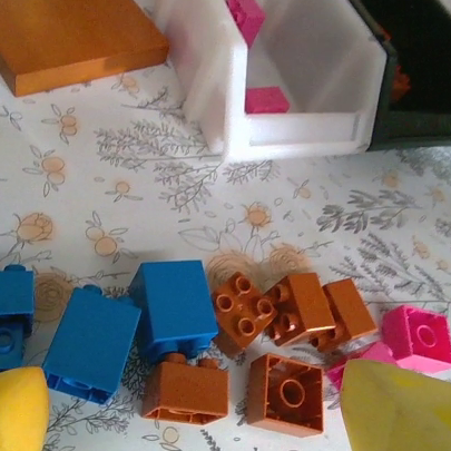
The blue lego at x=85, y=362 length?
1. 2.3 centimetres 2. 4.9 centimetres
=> 2. 4.9 centimetres
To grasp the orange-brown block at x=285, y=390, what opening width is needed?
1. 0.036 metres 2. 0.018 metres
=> 1. 0.036 metres
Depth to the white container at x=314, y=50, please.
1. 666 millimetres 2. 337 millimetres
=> 2. 337 millimetres
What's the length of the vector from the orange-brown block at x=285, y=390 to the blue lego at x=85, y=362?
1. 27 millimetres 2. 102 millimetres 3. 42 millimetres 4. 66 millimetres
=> 2. 102 millimetres
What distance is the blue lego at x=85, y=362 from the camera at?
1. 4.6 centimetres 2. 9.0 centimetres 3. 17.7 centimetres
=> 3. 17.7 centimetres
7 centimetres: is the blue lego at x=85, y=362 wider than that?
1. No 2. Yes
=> 1. No
